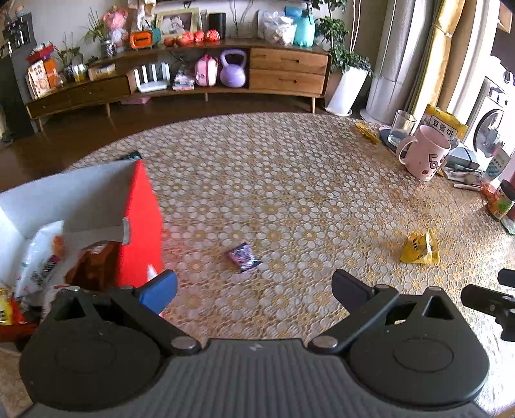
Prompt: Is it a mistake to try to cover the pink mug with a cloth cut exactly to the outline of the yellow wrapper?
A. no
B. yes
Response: B.

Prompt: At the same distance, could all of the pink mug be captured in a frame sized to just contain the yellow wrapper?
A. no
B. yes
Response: A.

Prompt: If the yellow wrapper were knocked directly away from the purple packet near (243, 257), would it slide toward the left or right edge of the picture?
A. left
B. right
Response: B.

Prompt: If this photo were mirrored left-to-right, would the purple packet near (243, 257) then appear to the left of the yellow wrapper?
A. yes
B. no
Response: B.

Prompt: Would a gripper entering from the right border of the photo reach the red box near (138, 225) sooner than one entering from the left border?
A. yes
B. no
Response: B.

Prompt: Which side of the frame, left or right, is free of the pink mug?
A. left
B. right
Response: A.

